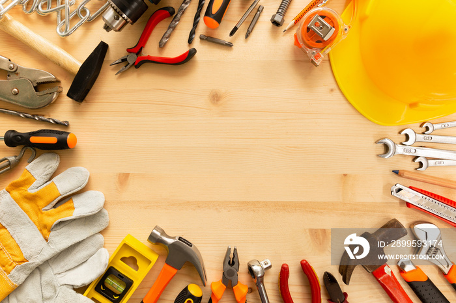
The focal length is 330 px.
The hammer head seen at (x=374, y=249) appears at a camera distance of 19.1 inches.
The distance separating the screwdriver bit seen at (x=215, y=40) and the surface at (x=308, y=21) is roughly 5.3 inches.
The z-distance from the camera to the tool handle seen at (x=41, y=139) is 18.2 inches.
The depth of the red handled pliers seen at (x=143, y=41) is 19.2 inches.
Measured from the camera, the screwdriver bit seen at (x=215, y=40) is 19.3 inches away.
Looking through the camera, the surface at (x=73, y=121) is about 19.6 inches away.
